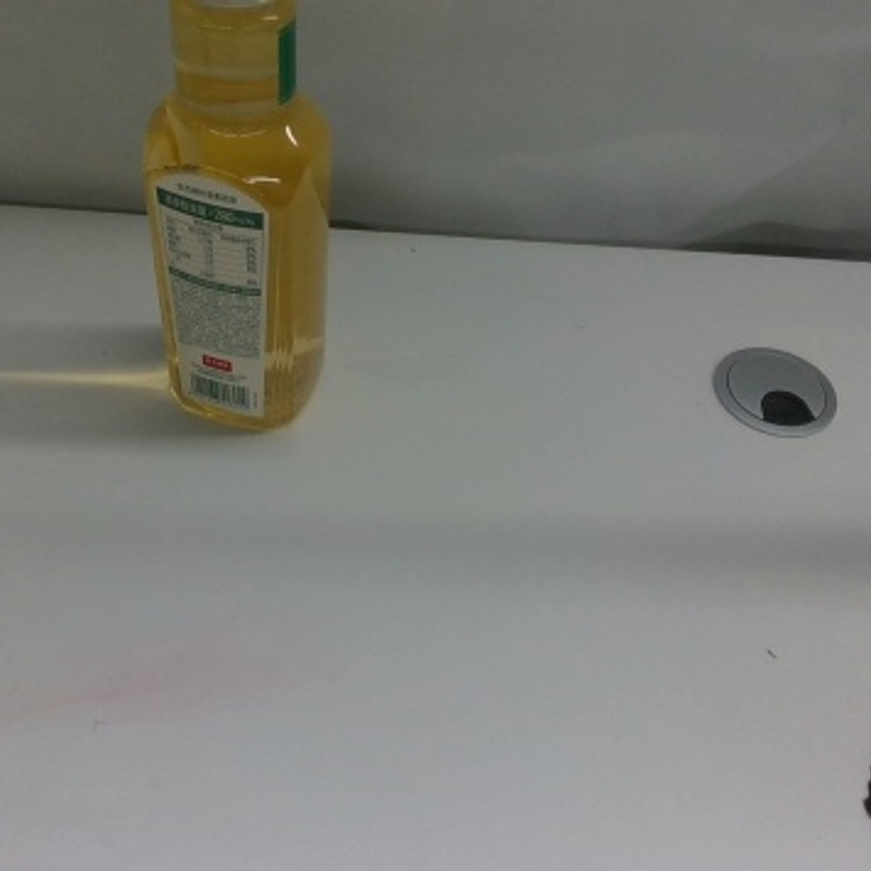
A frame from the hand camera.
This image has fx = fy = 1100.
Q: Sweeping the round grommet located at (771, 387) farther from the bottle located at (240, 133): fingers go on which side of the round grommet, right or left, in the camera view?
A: left
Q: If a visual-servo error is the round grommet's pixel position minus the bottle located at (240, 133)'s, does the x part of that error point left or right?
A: right
